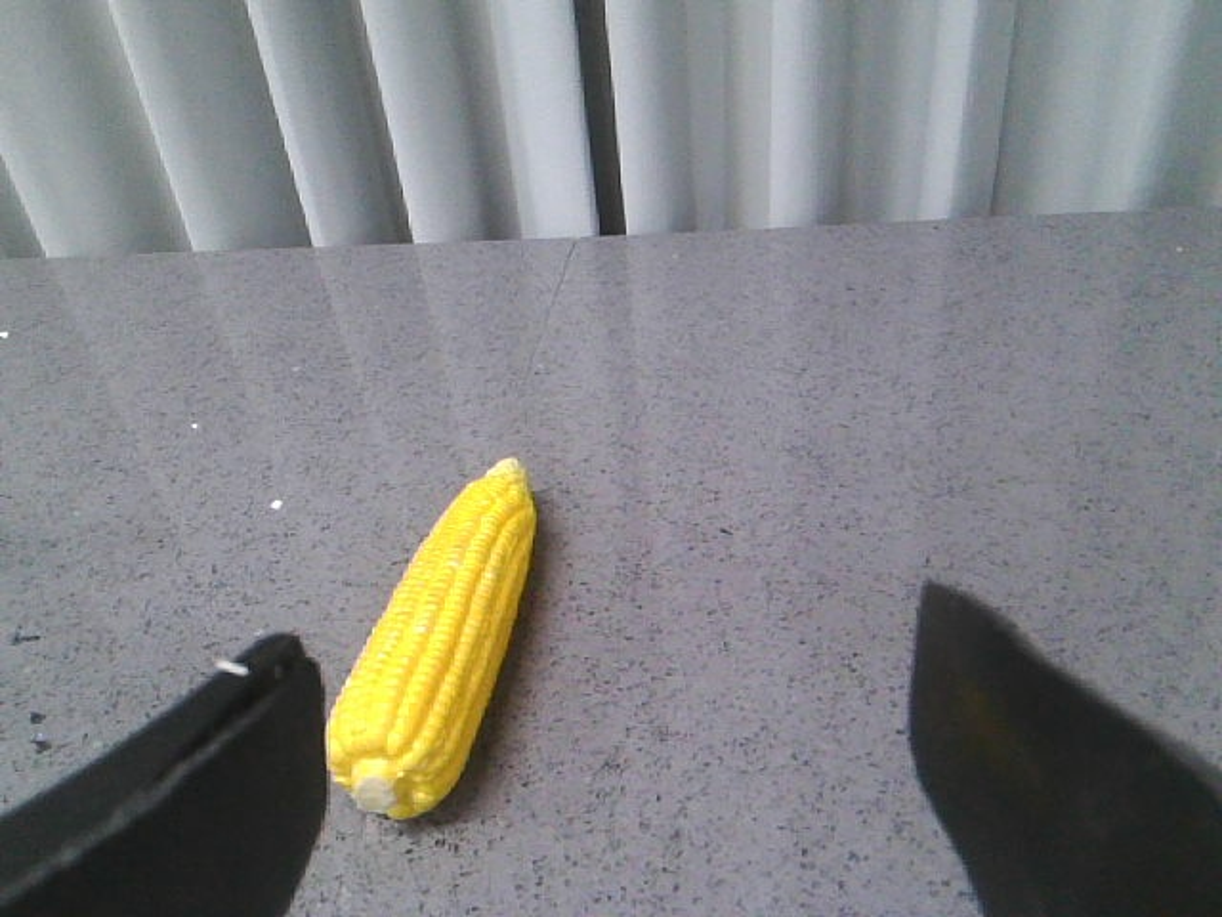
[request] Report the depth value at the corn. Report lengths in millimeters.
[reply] 334
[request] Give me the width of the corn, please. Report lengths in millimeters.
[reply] 49
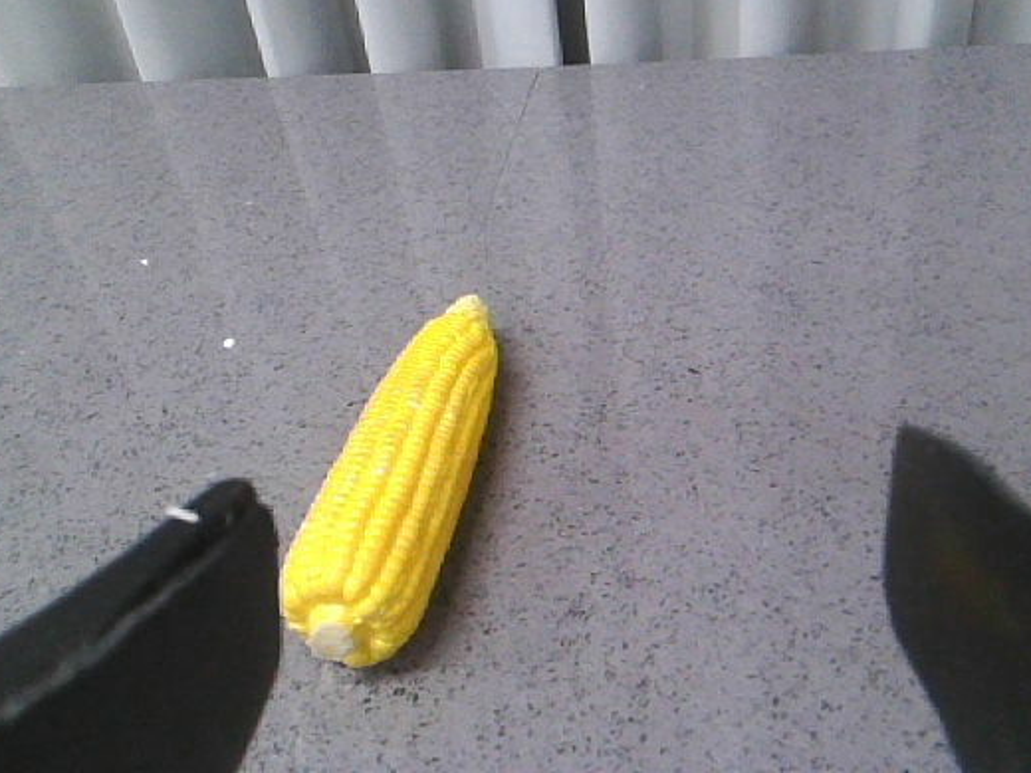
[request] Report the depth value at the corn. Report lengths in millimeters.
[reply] 336
